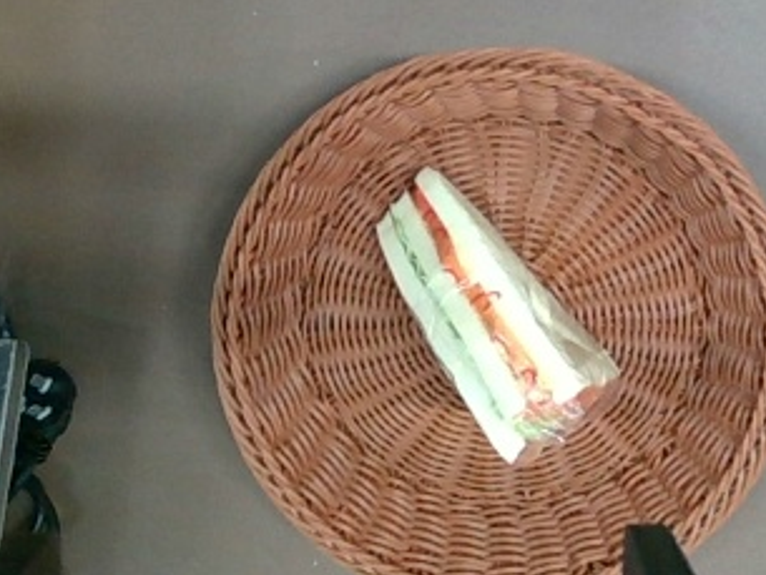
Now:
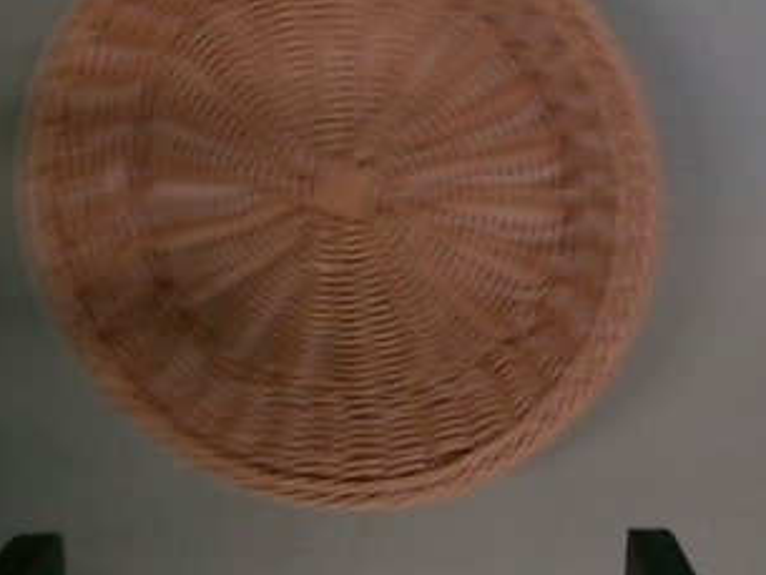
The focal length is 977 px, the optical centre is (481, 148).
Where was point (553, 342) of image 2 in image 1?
[688, 463]
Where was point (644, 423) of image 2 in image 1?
[751, 536]
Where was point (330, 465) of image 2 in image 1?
[476, 572]
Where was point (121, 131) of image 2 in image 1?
[297, 256]
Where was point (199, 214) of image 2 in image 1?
[361, 334]
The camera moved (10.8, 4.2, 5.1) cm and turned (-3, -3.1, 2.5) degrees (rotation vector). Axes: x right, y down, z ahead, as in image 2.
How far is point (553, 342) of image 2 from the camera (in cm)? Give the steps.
Same point in image 1: (688, 463)
Lens distortion: small
Corrected for the turn = (688, 463) rotated by (3, 3.1, -2.5) degrees = (753, 401)
Disparity in x = 753 − 553 = 200 px
Pixels from centre = 753 − 481 = 272 px
Depth = (focal length × move right − pixels from centre × move ahead) ÷ disparity = (977 × 10.8 − 272 × 5.1) ÷ 200 = (10551.6 − 1387.2) ÷ 200 = 9164.4 ÷ 200 = 45.8 cm
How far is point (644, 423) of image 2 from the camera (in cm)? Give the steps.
Same point in image 1: (751, 536)
Lens distortion: small
Corrected for the turn = (751, 536) rotated by (3, 3.1, -2.5) degrees = (819, 471)
Disparity in x = 819 − 644 = 175 px
Pixels from centre = 819 − 481 = 338 px
Depth = (focal length × move right − pixels from centre × move ahead) ÷ disparity = (977 × 10.8 − 338 × 5.1) ÷ 175 = (10551.6 − 1723.8) ÷ 175 = 8827.8 ÷ 175 = 50.4 cm
